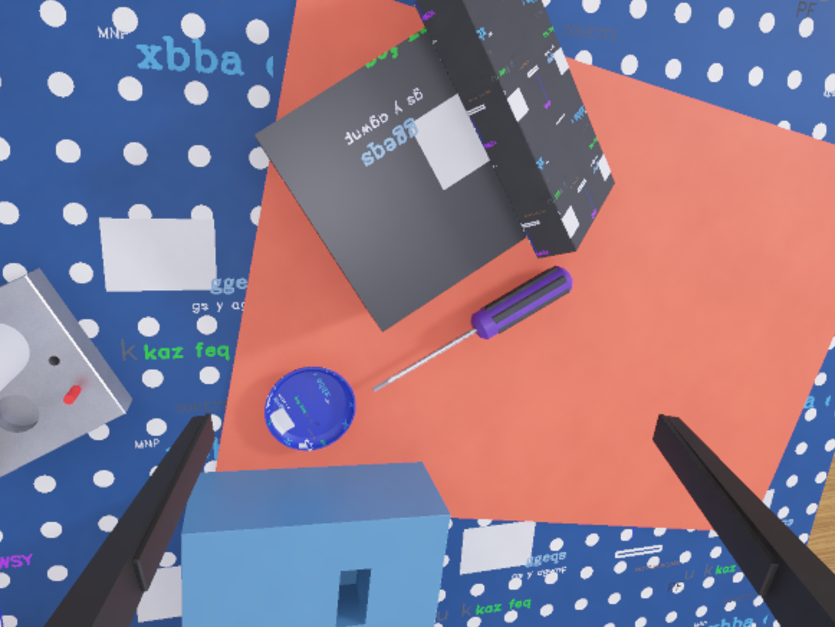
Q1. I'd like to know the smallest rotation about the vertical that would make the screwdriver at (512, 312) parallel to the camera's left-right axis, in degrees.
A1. 26°.

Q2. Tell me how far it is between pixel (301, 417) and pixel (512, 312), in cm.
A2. 13.7 centimetres.

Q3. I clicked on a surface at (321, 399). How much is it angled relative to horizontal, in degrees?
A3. 0°.

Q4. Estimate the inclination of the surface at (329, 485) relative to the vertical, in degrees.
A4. 0°.

